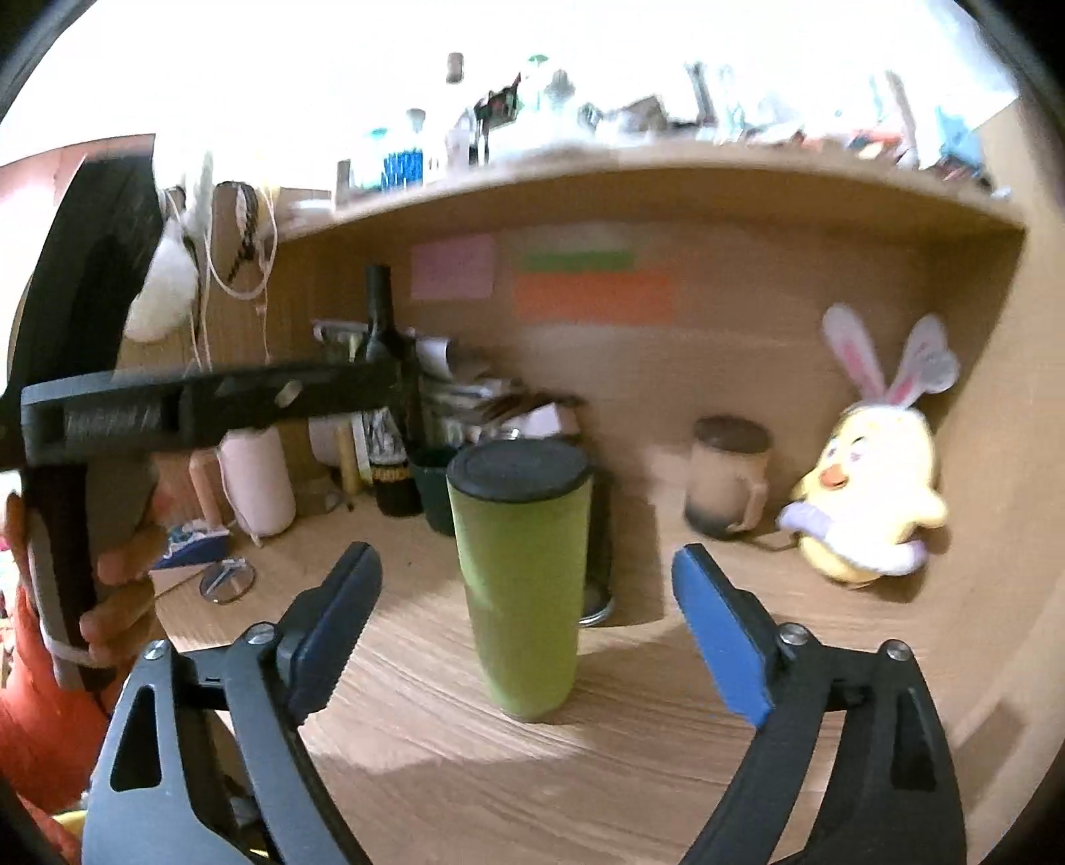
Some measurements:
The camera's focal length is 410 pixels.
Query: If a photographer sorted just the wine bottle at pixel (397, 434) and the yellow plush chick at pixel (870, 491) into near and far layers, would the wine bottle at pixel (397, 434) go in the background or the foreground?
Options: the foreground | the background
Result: the background
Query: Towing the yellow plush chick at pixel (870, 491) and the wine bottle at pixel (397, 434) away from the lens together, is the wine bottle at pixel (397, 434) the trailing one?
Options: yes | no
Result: no
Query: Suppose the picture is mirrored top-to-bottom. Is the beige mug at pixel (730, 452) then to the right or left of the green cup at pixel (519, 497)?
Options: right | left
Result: right
